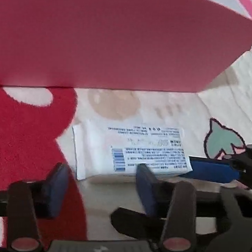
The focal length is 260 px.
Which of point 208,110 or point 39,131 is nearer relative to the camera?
point 39,131

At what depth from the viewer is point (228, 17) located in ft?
0.530

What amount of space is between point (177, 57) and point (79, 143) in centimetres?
10.0

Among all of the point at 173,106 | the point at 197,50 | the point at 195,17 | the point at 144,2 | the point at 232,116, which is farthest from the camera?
the point at 232,116

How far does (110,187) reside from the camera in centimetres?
17.6

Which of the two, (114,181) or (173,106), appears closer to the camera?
(114,181)

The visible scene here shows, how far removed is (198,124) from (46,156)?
150 mm

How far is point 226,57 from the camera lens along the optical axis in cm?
21.5

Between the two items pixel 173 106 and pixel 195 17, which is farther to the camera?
pixel 173 106

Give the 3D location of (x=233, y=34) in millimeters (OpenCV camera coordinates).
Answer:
(86, -70, 183)

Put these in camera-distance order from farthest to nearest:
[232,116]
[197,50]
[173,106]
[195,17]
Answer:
1. [232,116]
2. [173,106]
3. [197,50]
4. [195,17]

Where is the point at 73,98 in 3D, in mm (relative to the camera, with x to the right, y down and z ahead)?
(-40, -21, 194)

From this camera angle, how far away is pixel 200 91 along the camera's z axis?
268 mm

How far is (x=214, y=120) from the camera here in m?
0.259

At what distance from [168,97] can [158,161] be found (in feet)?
0.276

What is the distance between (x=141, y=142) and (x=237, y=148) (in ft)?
0.428

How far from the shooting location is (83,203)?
0.529 ft

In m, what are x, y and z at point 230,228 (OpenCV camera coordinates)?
(0.032, 0.031, 0.070)

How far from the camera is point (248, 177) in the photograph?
0.595ft

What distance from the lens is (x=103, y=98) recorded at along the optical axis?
0.209 meters

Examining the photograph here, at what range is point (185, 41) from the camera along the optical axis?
17.8 cm
